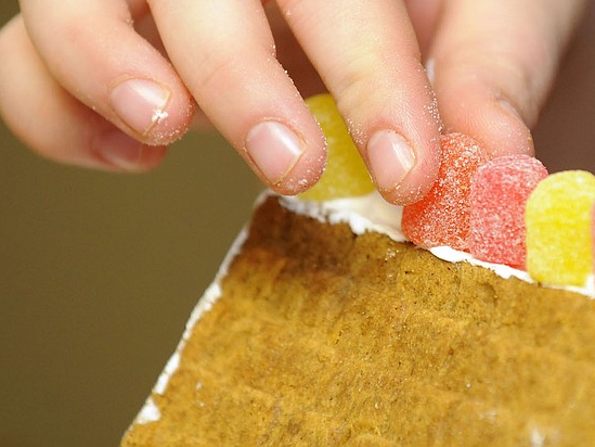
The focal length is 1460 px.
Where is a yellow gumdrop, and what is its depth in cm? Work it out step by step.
Pixel: (561, 228)
Edges: (554, 284), (568, 171)
Size in pixels = √((568 − 554)² + (284 − 171)²) = 114 px
Real size ≈ 2.0 cm
Depth = focal length × real size / size in pixels = 1460 × 2.0 / 114 = 25.6 cm
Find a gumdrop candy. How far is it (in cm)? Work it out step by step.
Pixel: (447, 198)
Edges: (427, 246), (469, 137)
Size in pixels = √((469 − 427)² + (246 − 137)²) = 117 px
Real size ≈ 2.3 cm
Depth = focal length × real size / size in pixels = 1460 × 2.3 / 117 = 28.7 cm
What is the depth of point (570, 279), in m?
0.252
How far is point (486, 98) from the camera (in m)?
0.325
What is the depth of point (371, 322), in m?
0.274
